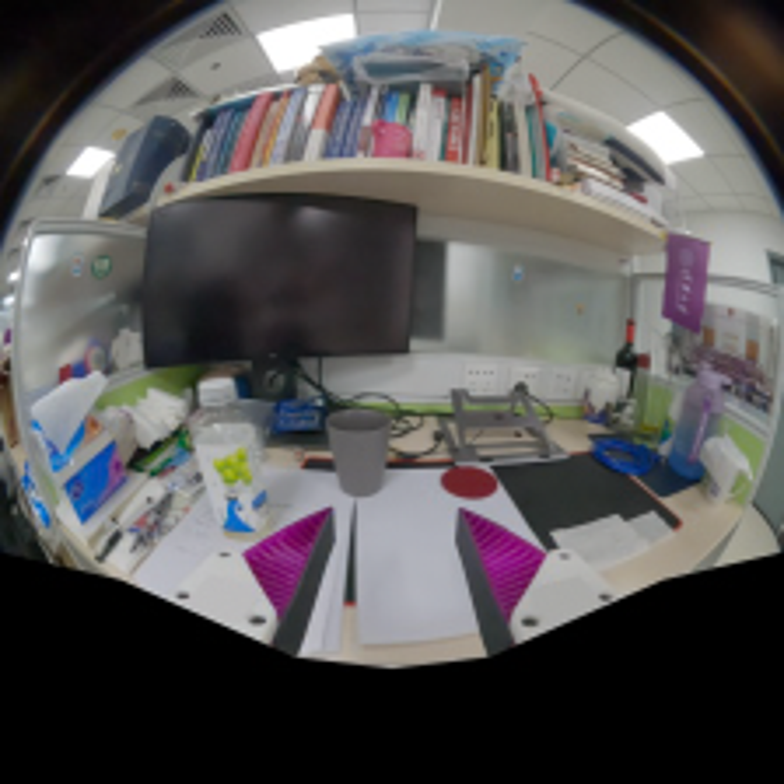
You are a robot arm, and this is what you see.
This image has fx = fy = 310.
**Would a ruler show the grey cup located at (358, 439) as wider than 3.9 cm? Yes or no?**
Yes

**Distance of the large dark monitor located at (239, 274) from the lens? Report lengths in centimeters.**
47.4 cm, roughly.

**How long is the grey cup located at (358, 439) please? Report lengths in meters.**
I'd say 0.119 m.

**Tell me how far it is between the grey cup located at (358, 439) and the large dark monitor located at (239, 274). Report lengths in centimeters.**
They're about 37.6 cm apart.

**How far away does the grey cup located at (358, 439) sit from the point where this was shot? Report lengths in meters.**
I'd say 0.357 m.

